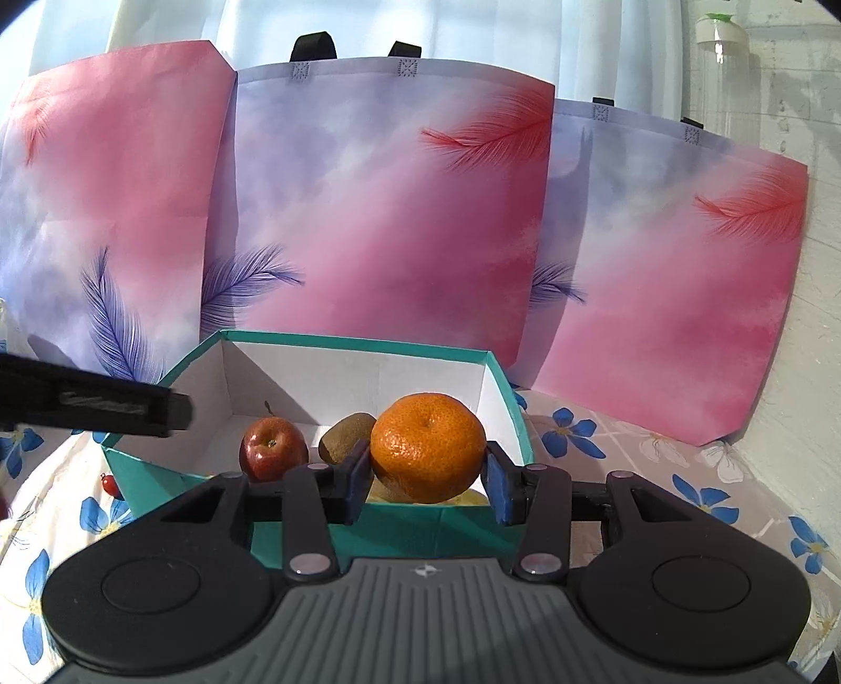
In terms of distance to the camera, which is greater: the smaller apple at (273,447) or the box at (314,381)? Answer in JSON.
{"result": "box"}

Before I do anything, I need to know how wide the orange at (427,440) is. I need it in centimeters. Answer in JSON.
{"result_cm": 3.7}

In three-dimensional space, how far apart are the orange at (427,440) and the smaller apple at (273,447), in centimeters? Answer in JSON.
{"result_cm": 23.6}

